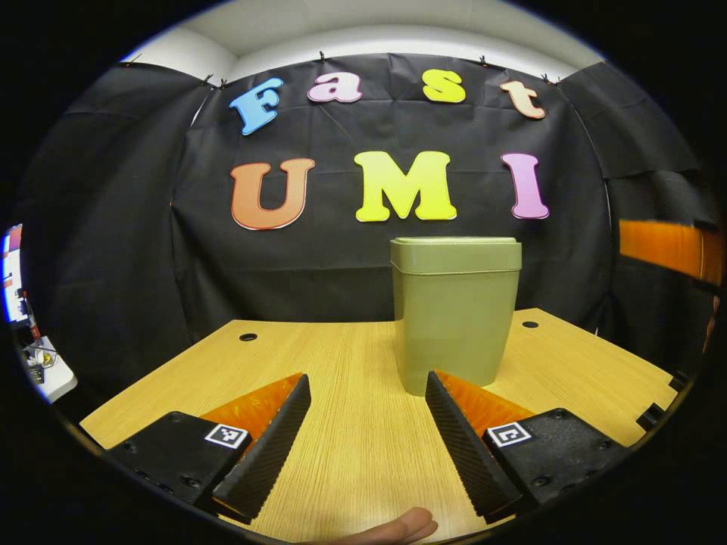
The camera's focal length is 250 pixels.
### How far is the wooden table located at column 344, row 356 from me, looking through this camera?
19.3 inches

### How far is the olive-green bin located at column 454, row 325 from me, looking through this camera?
12.0 inches

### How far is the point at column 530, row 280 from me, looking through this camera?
28.2 inches

